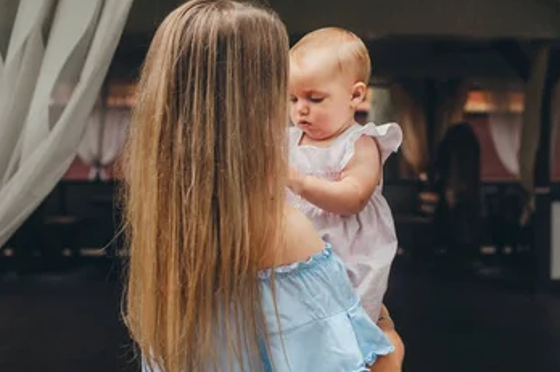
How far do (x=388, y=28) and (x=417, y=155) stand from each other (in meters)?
6.87

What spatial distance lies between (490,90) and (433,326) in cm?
705

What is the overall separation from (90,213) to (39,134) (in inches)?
392

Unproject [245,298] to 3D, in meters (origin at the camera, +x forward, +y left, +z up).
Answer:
(1.18, 0.05, -0.16)

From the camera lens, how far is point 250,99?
113 cm

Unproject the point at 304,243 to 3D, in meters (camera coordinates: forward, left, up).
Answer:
(1.21, -0.04, -0.09)

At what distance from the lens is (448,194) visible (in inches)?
458

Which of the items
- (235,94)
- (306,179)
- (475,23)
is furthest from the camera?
(475,23)

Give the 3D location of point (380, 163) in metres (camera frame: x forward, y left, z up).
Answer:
(1.52, -0.19, 0.04)

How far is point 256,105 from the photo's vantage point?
114cm

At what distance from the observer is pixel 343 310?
1.23 m

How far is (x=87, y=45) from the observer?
2.54 metres

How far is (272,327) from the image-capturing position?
3.98 ft

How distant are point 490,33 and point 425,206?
5958 mm

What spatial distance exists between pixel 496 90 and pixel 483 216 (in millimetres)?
2266

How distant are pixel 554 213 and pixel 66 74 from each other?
7.18 meters

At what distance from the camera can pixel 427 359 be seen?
5.64 metres

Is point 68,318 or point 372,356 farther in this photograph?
point 68,318

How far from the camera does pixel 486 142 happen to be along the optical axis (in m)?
18.2

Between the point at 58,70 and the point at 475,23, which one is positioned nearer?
the point at 58,70

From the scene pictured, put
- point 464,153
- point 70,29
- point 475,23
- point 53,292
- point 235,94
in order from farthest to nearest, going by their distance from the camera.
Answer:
point 464,153 > point 53,292 > point 475,23 > point 70,29 > point 235,94

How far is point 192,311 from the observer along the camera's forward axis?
3.82 feet

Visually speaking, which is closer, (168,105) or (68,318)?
(168,105)
